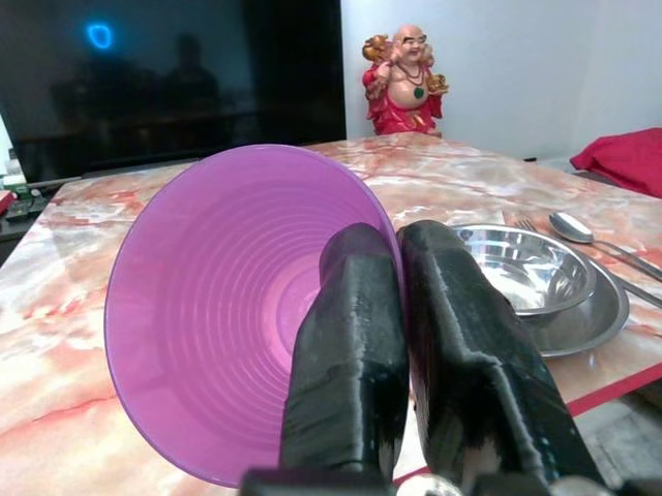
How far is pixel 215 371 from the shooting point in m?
0.124

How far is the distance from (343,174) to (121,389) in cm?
7.9

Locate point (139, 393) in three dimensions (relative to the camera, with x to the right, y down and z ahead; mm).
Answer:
(-47, 38, 103)

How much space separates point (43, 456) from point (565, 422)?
271 millimetres

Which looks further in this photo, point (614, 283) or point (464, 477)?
point (614, 283)

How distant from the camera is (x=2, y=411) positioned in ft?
0.862

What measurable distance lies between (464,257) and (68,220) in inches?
26.45

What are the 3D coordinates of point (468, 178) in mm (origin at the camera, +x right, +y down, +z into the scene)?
(218, -98, 639)

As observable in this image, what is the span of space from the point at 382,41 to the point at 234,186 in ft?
4.090

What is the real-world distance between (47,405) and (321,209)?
0.254 metres

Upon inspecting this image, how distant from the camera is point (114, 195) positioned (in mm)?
709

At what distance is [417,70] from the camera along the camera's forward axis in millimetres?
1251

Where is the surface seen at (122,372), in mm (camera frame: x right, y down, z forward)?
(-52, 34, 105)

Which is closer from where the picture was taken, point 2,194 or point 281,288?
point 281,288

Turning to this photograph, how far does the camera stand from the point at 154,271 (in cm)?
12.2

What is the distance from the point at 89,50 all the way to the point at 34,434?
1.010m

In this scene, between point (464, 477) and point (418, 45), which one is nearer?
point (464, 477)

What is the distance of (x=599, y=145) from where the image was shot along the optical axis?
102.2 centimetres

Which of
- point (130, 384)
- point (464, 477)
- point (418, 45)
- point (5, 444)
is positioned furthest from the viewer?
point (418, 45)

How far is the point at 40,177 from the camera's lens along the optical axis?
41.91 inches

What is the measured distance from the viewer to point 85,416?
25.4cm

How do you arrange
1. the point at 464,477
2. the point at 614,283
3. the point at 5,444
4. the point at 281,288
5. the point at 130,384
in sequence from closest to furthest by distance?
the point at 464,477 < the point at 130,384 < the point at 281,288 < the point at 5,444 < the point at 614,283

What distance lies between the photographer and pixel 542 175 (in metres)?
0.638
